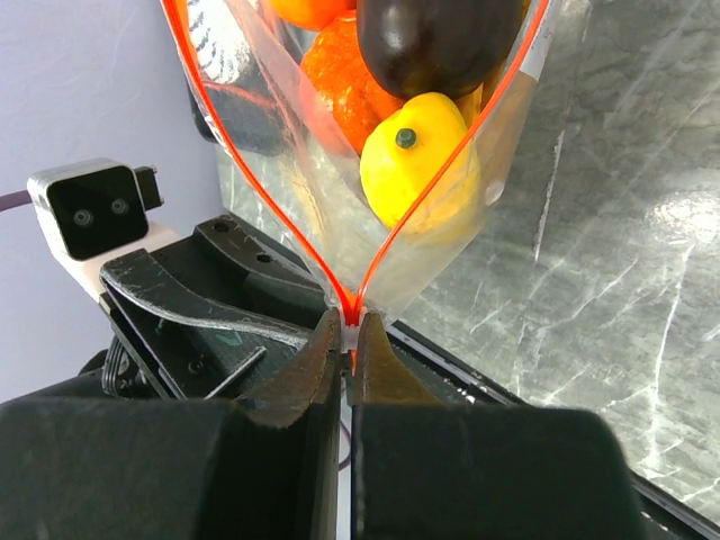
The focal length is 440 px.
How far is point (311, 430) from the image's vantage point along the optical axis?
62 millimetres

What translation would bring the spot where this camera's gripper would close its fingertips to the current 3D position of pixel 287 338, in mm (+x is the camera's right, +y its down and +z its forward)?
(-24, 7, 11)

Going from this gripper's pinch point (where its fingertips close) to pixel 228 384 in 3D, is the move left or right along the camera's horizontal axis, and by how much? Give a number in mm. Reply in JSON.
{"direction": "left", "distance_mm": 52}

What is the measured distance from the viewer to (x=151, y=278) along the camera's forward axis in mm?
196

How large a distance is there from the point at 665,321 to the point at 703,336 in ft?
0.058

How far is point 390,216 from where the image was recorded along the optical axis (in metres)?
0.190

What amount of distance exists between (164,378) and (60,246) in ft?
0.287

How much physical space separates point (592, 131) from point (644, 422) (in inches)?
6.73

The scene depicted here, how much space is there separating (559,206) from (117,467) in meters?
0.268

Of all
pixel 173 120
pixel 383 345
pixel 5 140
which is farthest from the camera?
pixel 173 120

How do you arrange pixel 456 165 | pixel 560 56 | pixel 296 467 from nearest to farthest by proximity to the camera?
pixel 296 467, pixel 456 165, pixel 560 56

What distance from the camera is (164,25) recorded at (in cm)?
55.4

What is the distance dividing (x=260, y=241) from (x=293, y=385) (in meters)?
0.537

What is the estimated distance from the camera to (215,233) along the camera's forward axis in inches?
8.98

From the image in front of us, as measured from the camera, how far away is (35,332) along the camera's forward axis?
583 mm

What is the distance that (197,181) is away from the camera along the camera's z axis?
0.655 m

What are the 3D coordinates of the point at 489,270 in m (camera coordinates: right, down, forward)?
(0.086, 0.002, 0.314)

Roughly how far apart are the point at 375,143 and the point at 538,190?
0.128m

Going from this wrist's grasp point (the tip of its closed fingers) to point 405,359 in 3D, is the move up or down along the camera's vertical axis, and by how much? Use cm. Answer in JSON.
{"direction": "down", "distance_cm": 6.8}

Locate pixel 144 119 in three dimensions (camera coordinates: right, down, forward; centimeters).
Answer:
(-29.7, -19.6, 58.0)

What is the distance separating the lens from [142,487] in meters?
0.030

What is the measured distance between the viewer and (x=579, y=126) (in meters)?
0.237

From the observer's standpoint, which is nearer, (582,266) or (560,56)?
(560,56)

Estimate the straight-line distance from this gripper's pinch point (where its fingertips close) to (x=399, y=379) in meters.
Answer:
0.062

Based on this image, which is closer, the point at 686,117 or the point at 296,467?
the point at 296,467

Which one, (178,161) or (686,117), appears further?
(178,161)

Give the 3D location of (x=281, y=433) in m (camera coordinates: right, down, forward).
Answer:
(-0.009, 0.017, 0.045)
